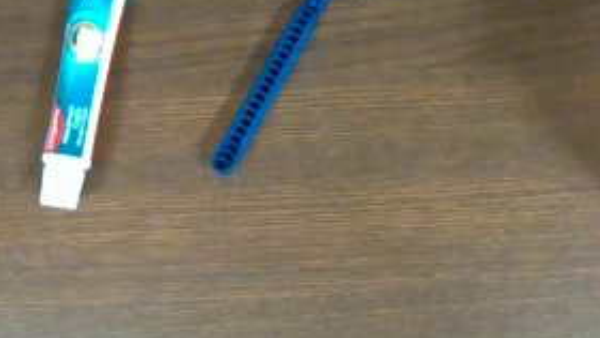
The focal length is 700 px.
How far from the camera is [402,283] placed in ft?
1.042

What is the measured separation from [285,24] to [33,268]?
0.539 ft

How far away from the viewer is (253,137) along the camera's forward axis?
0.320m

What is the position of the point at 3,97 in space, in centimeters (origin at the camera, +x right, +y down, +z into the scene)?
(-14.3, -3.5, 33.2)

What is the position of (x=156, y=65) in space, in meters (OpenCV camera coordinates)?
(-0.068, -0.050, 0.329)

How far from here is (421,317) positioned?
0.316m

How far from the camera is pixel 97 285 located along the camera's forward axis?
32.4 centimetres

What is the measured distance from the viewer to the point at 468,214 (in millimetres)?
318

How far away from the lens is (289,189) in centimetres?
32.3

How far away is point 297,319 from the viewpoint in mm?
319

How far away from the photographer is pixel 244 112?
1.043 ft

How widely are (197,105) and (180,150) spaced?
0.074ft

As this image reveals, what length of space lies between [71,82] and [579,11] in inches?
9.34

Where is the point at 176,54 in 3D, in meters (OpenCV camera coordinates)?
(-0.059, -0.055, 0.329)

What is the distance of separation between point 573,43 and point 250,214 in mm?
170

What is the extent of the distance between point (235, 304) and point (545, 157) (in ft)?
0.516

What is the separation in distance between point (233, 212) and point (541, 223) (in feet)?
0.461

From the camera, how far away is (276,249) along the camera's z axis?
1.053 feet
